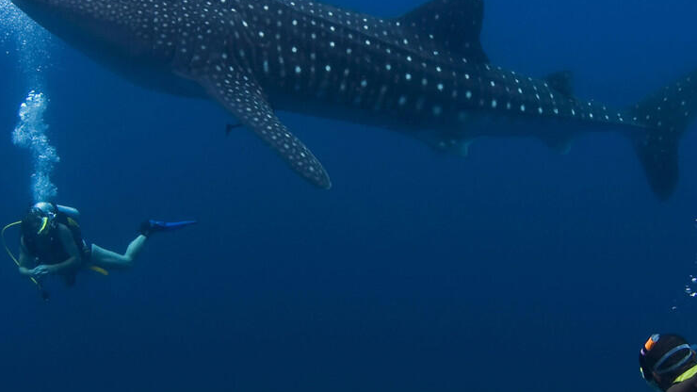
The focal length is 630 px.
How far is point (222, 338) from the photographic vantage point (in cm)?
1565

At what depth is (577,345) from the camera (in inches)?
599

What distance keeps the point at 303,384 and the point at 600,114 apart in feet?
27.9

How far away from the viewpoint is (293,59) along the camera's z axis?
784 centimetres

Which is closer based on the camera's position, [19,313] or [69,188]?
[19,313]

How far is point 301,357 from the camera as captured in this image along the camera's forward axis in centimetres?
1489

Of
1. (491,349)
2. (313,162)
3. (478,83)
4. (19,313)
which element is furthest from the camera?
(19,313)

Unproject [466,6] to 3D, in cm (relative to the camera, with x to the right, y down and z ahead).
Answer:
(164, -262, 848)

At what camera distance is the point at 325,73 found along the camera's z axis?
8043 mm

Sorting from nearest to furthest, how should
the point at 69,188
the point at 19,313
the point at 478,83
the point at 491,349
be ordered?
the point at 478,83 < the point at 491,349 < the point at 19,313 < the point at 69,188

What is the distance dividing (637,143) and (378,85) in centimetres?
481

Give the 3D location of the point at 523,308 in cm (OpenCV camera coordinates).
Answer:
(450, 287, 1619)

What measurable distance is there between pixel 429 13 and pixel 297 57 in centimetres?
203

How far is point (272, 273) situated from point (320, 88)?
10.3 meters

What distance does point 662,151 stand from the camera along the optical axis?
9960 mm

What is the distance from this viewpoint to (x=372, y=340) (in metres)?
15.4

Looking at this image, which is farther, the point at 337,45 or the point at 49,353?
the point at 49,353

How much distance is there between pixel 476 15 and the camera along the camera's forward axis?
8650 mm

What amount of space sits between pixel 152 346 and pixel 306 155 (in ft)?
33.5

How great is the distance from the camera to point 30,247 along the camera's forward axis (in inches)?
428

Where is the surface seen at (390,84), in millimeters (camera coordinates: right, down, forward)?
(572, -1502, 8389)

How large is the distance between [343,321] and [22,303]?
29.1ft

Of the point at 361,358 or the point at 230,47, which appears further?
the point at 361,358
